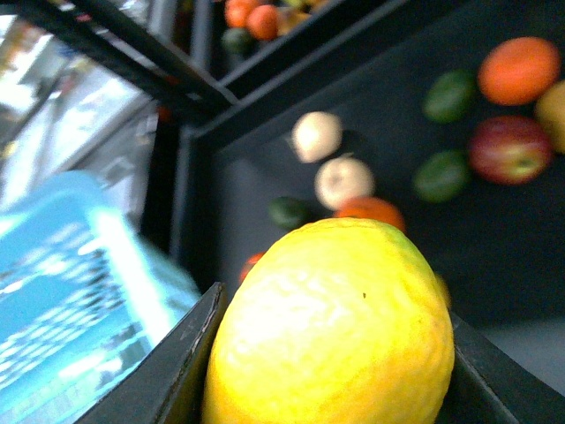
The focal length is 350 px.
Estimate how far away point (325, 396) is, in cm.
6.0
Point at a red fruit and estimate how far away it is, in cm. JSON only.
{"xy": [510, 152], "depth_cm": 41.7}
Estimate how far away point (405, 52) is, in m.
0.621
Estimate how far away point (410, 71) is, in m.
0.601
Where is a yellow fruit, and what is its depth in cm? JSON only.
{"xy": [336, 333], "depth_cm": 6.2}
